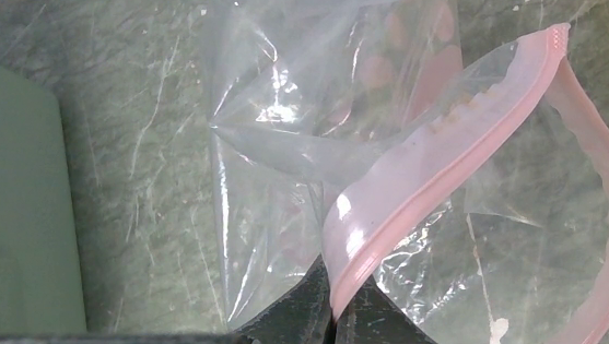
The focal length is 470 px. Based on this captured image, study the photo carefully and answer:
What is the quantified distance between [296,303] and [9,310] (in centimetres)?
32.6

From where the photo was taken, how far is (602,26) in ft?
1.070

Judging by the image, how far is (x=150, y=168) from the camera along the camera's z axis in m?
0.433

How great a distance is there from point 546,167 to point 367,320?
11.59 inches

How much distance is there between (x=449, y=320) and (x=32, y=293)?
0.311m

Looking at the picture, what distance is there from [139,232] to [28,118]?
12.7cm

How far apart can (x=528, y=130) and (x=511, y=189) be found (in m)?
0.046

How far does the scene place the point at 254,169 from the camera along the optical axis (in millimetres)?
399

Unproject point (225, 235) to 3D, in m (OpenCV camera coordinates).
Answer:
(-0.063, 0.053, 0.398)

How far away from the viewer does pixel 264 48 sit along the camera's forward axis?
1.323 ft

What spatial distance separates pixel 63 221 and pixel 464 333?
13.54 inches

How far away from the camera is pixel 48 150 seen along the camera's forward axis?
43.2 cm

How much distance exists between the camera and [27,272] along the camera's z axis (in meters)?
0.373

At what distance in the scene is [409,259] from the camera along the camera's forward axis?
0.350 meters

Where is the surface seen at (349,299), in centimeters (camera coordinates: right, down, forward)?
(0.9, 2.7, 9.6)

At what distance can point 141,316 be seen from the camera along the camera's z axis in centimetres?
41.8

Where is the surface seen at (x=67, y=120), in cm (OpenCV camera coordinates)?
(-21.7, -4.7, 46.8)

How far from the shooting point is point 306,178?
37.9cm

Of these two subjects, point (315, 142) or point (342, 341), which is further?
point (315, 142)

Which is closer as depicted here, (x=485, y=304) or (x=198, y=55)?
(x=485, y=304)

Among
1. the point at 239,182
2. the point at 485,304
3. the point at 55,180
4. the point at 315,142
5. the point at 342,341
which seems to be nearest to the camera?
the point at 342,341

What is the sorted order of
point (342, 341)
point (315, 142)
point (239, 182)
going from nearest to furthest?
1. point (342, 341)
2. point (315, 142)
3. point (239, 182)

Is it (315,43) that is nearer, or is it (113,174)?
(315,43)
